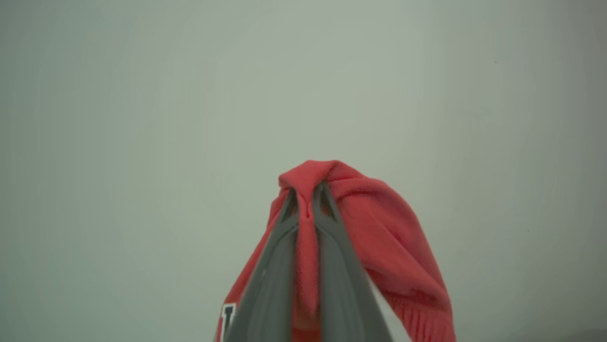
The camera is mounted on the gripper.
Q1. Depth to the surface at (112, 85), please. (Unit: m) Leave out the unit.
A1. 0.417

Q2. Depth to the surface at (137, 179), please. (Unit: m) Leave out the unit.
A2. 0.409

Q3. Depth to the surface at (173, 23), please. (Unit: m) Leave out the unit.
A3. 0.456

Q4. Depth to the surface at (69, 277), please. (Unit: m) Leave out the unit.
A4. 0.397

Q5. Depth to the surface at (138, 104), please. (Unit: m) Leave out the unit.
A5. 0.415

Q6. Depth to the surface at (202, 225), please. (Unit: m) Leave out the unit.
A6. 0.432

